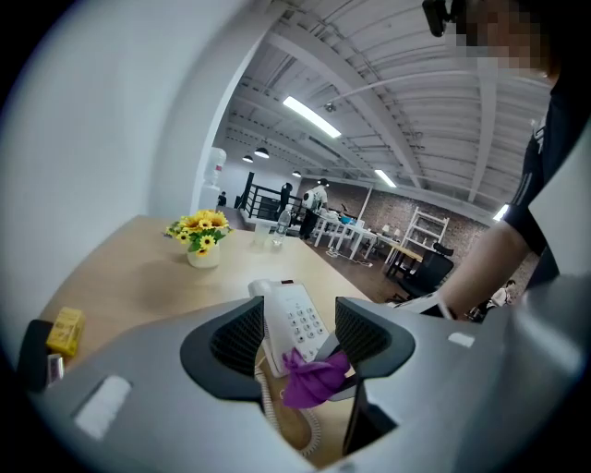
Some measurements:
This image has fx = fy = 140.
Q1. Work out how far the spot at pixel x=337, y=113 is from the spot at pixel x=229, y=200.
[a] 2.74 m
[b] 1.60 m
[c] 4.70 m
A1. c

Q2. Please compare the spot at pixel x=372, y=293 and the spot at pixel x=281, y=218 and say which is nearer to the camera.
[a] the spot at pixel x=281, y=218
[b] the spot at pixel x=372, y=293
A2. a

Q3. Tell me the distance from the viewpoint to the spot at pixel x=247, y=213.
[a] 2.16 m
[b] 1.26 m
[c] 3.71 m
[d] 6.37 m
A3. c

